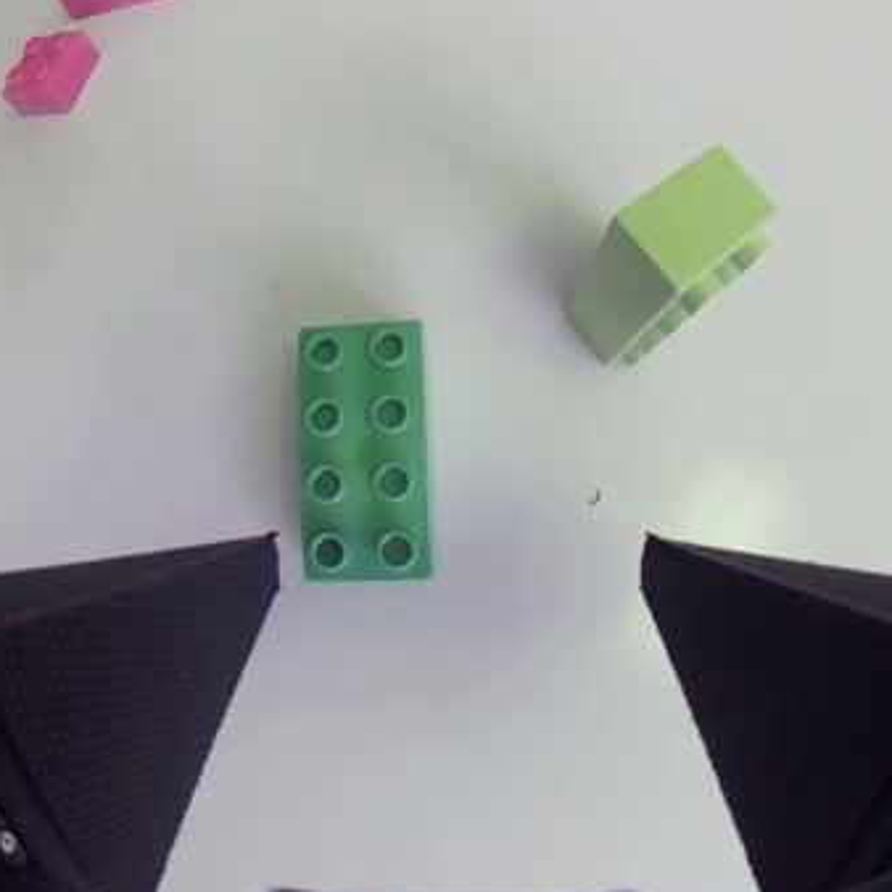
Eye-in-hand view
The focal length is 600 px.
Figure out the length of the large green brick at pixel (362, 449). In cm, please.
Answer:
Probably 6.1 cm.
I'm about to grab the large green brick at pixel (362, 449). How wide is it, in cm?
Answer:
Maybe 3.1 cm.
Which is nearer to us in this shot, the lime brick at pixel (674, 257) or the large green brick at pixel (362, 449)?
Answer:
The lime brick is nearer the lens.
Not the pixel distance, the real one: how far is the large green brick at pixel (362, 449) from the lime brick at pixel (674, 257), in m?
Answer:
approx 0.082 m
